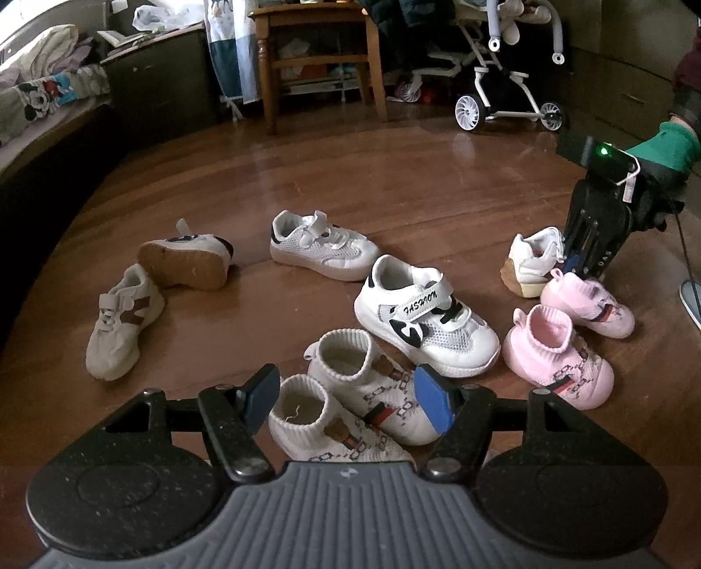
the white sneaker at column 407, row 305 width estimate: 7.8 centimeters
the white sneaker at column 407, row 305/the small grey wheel at column 471, row 113 closer to camera: the white sneaker
the pink shoe at column 543, row 350 distance from the small grey wheel at column 471, row 113: 86.5 centimeters
the white sneaker at column 407, row 305 size along longest axis: 14.6 centimeters
